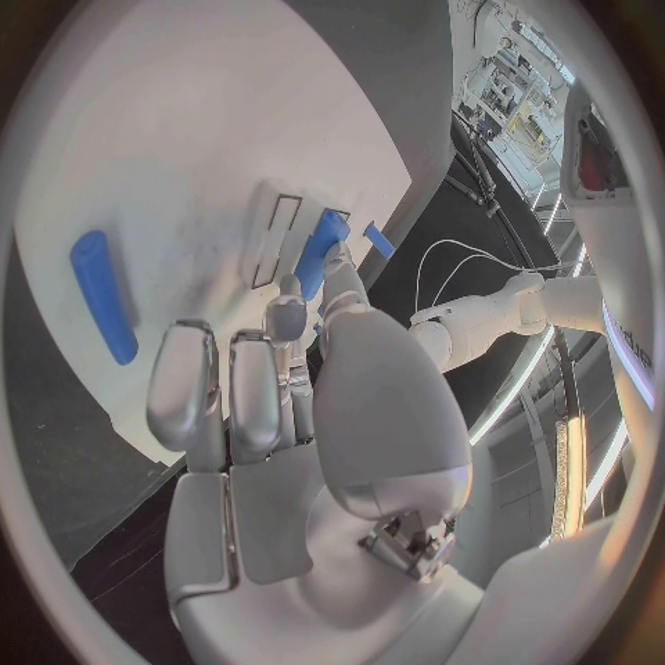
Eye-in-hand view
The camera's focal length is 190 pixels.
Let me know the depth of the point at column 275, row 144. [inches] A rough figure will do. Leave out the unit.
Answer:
3
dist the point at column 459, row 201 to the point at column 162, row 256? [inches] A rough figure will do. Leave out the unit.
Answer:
32
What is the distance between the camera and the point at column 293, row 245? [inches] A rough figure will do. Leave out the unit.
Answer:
5
